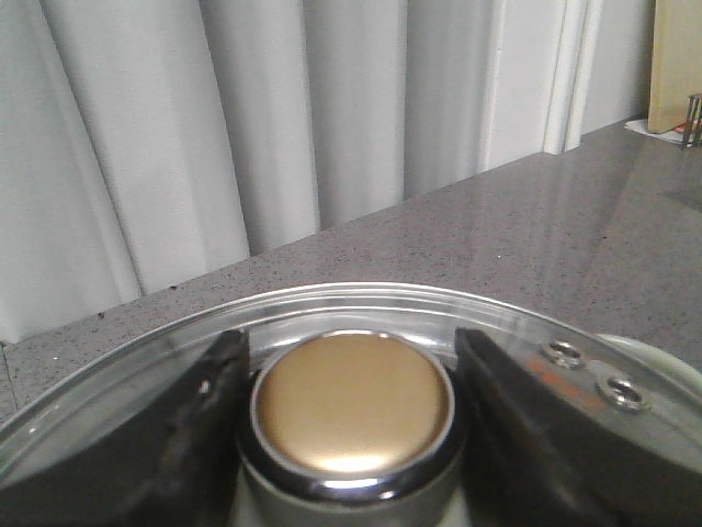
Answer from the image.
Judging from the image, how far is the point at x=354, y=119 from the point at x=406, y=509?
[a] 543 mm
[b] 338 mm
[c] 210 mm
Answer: [a]
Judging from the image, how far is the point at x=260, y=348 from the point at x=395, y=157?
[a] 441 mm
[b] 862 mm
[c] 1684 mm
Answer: [a]
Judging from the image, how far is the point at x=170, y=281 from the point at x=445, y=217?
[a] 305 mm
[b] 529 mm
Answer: [a]
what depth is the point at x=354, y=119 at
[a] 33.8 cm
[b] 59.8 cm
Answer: [b]
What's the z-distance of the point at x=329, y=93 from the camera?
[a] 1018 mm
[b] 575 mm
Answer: [b]
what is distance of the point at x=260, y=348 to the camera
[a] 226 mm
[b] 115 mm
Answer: [a]
